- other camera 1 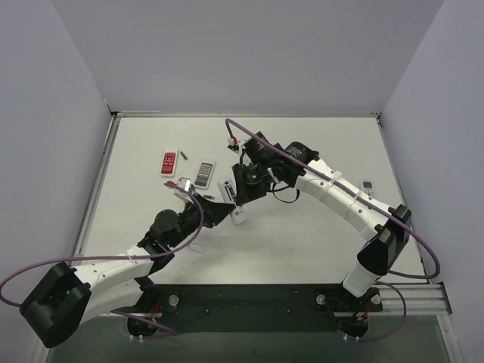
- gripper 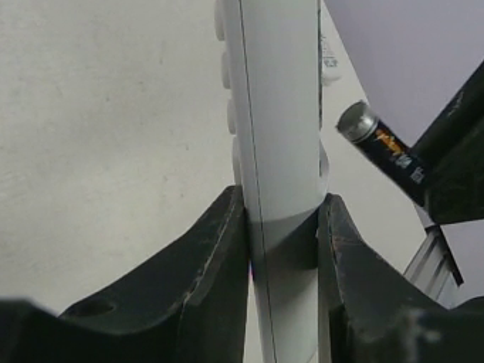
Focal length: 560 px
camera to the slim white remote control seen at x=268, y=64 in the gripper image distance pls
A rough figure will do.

approx. 4 inches

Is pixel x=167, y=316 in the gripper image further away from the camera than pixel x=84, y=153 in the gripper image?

no

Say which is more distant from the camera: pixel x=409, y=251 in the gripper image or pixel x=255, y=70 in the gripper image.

pixel x=409, y=251 in the gripper image

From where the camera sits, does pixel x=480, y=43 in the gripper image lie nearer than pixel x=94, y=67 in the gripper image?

no

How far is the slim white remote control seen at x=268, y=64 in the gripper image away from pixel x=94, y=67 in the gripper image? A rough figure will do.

approx. 11 inches

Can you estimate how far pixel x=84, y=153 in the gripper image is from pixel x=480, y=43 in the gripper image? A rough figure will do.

approx. 21 inches

